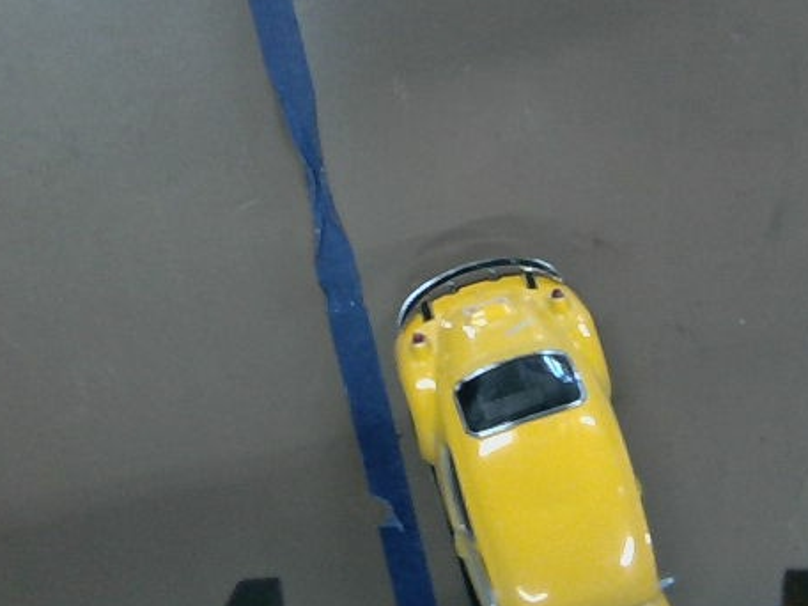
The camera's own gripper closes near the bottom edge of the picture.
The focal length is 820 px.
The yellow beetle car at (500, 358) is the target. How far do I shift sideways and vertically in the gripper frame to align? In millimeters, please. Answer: 4 mm left, 41 mm up.
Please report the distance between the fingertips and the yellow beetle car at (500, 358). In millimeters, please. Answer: About 50 mm.
